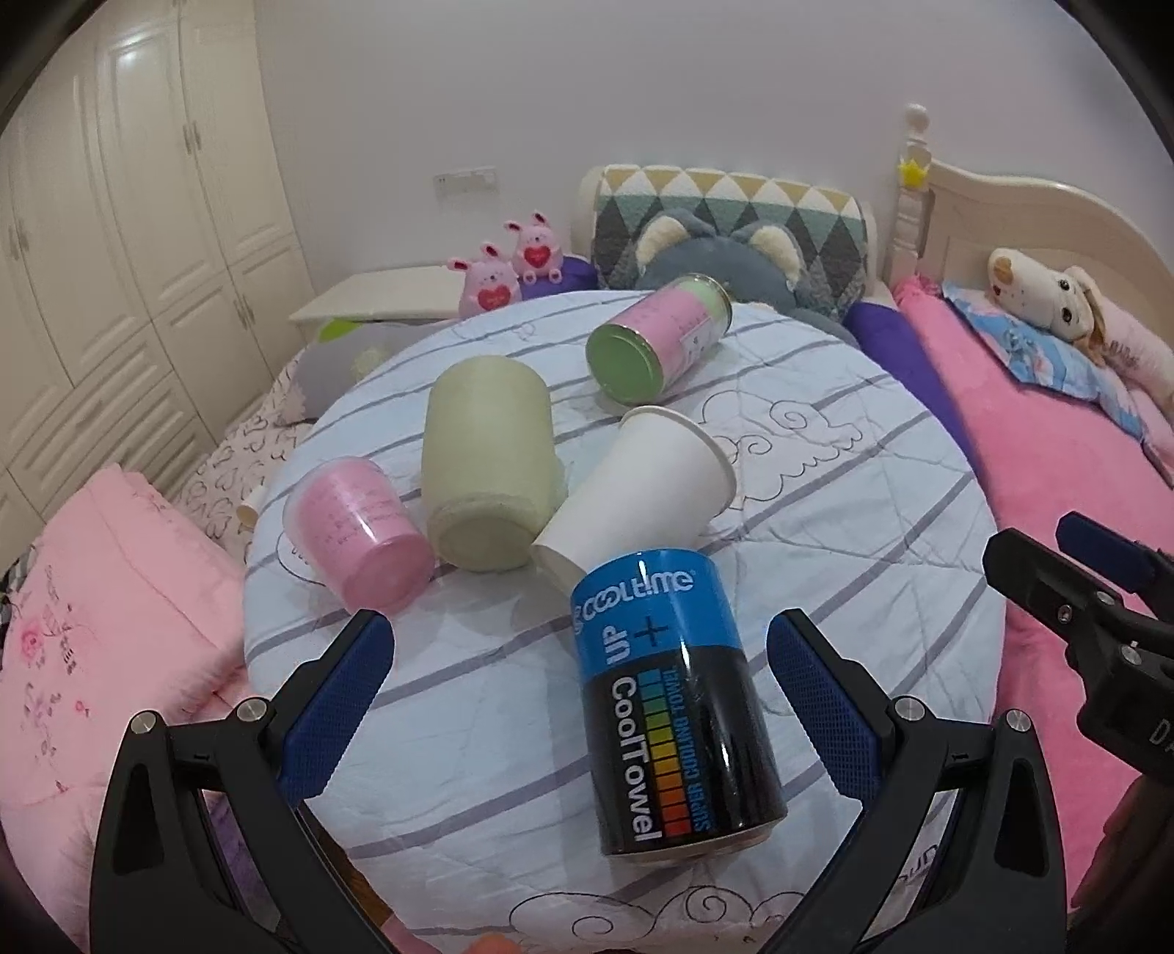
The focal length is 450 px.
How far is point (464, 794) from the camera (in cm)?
15.3
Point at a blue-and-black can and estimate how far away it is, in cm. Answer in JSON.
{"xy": [672, 705], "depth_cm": 12.6}
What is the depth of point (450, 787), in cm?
15.5
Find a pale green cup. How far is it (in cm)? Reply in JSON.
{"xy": [489, 462], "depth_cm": 21.2}
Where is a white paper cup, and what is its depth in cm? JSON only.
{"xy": [639, 492], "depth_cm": 19.8}
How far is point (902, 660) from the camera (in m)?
0.170
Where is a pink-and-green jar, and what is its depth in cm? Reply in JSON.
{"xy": [657, 337], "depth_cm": 29.7}
